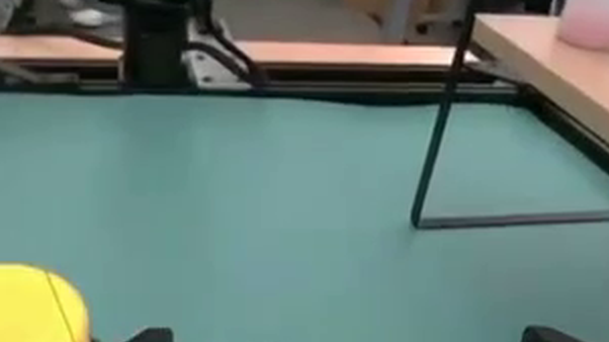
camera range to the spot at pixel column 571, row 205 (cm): 51
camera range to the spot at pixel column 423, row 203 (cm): 44
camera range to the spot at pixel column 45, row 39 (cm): 66
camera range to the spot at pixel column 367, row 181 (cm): 50
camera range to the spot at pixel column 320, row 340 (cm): 34
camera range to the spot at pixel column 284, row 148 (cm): 53
